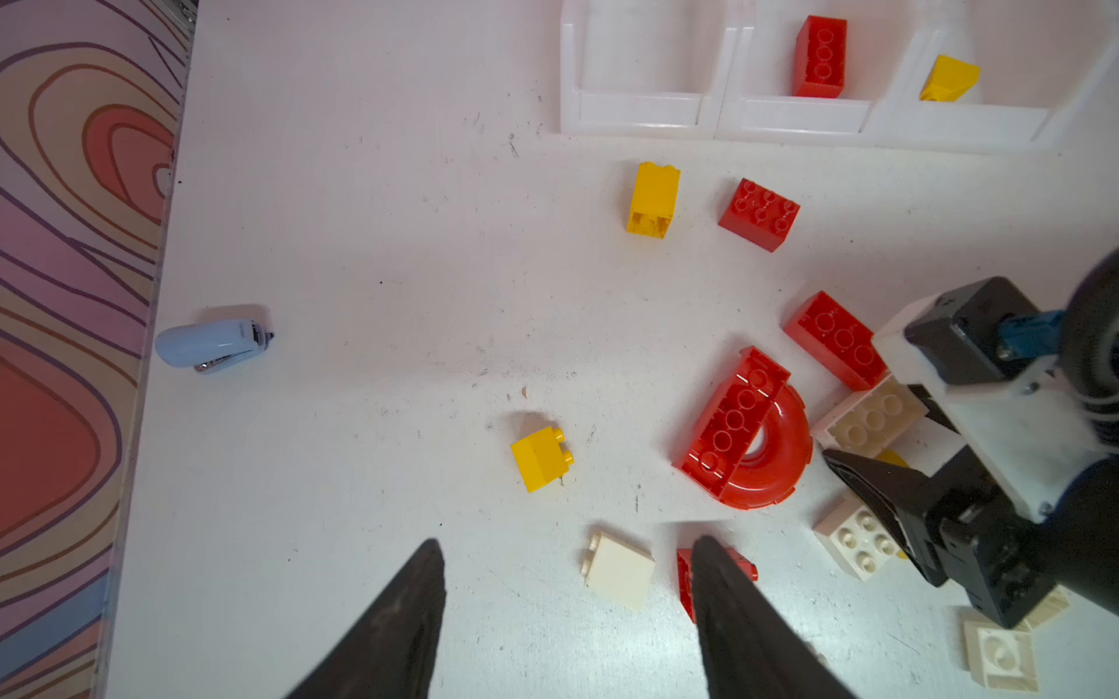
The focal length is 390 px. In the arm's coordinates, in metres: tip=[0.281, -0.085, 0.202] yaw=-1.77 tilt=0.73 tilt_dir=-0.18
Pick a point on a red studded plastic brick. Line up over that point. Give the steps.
Red studded plastic brick: at (759, 216)
Where the gripper would land: (566, 493)
Offset right in the image ~ 0.147 m
Offset up in the image ~ 0.189 m
Image right, in the arm's axes = (cos(yaw), sin(yaw)) = (cos(-1.77), sin(-1.77)) = (-0.198, -0.980)
Image up, in the arm's axes = (-sin(yaw), cos(yaw)) = (0.980, -0.198)
Move = offset right * image right + offset up * image up = 0.147 * (-0.198, -0.980) + 0.189 * (0.980, -0.198) = (0.156, -0.181) m
New position = tip + move = (0.281, -0.085) + (0.156, -0.181) = (0.437, -0.266) m
Distance to move = sqrt(0.156**2 + (-0.181)**2) = 0.239 m
Lined up to begin with (within 0.02 m)? 0.239 >= 0.02, so no
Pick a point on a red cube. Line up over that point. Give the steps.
Red cube: at (822, 39)
Where the gripper would land: (566, 493)
Offset right in the image ~ 0.214 m
Offset up in the image ~ 0.337 m
Image right, in the arm's axes = (cos(yaw), sin(yaw)) = (cos(-1.77), sin(-1.77)) = (-0.198, -0.980)
Image up, in the arm's axes = (-sin(yaw), cos(yaw)) = (0.980, -0.198)
Move = offset right * image right + offset up * image up = 0.214 * (-0.198, -0.980) + 0.337 * (0.980, -0.198) = (0.288, -0.276) m
New position = tip + move = (0.281, -0.085) + (0.288, -0.276) = (0.569, -0.361) m
Distance to move = sqrt(0.288**2 + (-0.276)**2) = 0.399 m
Lined up to begin with (within 0.02 m)? 0.399 >= 0.02, so no
